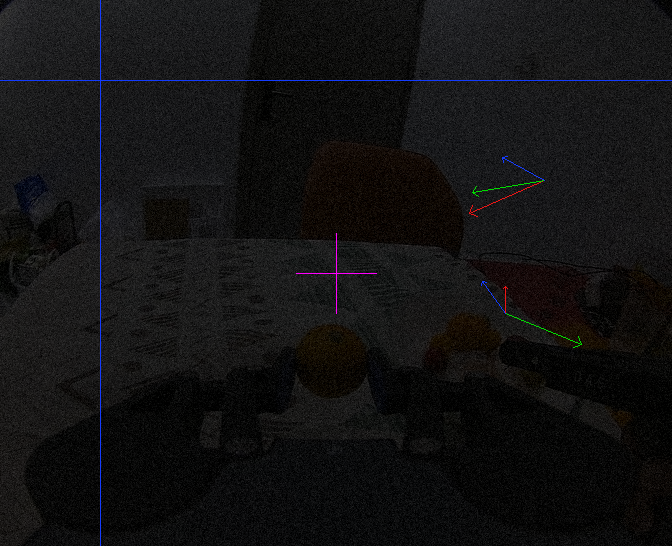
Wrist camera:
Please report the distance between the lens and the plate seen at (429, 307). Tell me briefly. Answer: Estimated at 329 mm.
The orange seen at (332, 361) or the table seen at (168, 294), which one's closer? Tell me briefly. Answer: the orange
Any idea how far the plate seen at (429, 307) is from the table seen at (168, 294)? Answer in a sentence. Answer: I'd say 293 mm.
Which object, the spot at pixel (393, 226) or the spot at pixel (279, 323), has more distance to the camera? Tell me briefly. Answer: the spot at pixel (393, 226)
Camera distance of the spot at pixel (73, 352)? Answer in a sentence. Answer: I'd say 211 mm.
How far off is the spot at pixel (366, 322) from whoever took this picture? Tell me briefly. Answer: 335 mm, roughly.
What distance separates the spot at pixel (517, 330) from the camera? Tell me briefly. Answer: Maybe 319 mm.
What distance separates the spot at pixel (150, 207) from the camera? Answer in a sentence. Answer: The depth is 1405 mm.
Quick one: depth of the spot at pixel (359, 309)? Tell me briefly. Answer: Close to 355 mm.
